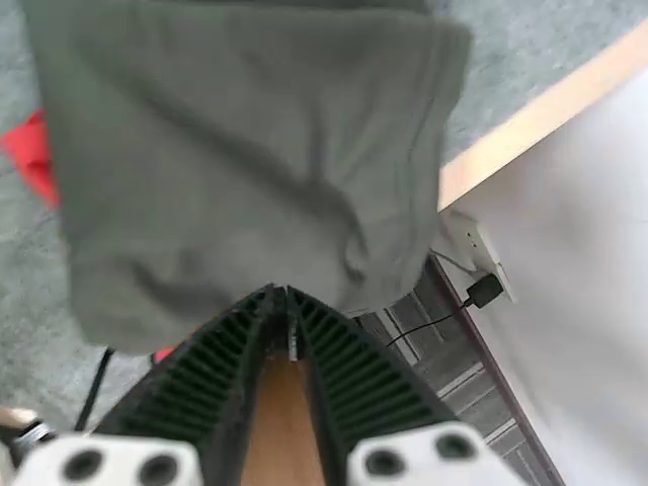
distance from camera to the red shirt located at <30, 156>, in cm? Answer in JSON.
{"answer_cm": 20.4}
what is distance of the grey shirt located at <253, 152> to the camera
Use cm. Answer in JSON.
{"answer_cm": 22.5}
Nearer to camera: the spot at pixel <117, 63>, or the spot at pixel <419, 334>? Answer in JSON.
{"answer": "spot at pixel <117, 63>"}
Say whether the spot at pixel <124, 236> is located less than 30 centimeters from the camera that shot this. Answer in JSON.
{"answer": true}
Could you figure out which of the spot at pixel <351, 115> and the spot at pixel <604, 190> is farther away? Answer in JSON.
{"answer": "spot at pixel <604, 190>"}
